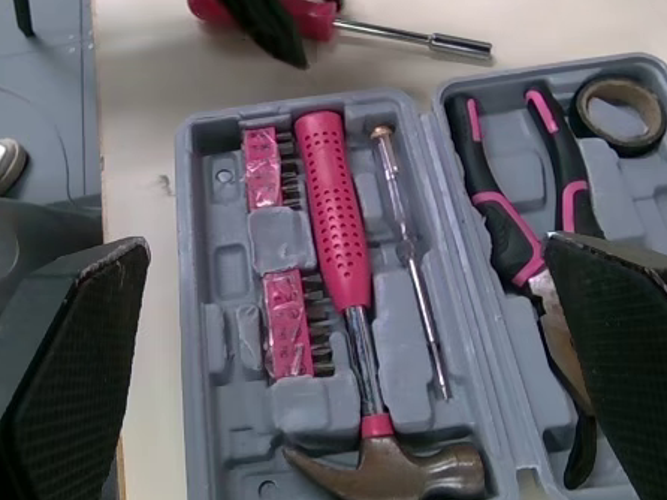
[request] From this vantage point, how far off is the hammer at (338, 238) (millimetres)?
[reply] 259 mm
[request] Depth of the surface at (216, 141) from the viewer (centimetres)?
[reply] 29.1 cm
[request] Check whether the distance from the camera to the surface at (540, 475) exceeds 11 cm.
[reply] Yep
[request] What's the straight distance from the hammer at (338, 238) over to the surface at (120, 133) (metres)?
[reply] 0.139 m
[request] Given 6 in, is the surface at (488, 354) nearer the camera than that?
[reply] Nope
